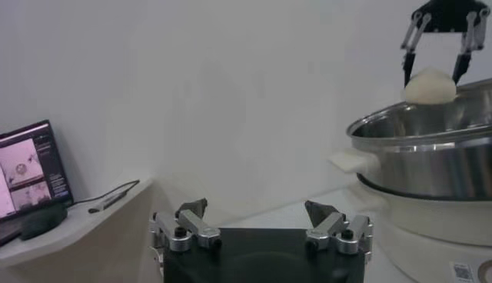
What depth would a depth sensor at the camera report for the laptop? approx. 75.2 cm
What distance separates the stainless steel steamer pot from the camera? approx. 24.9 cm
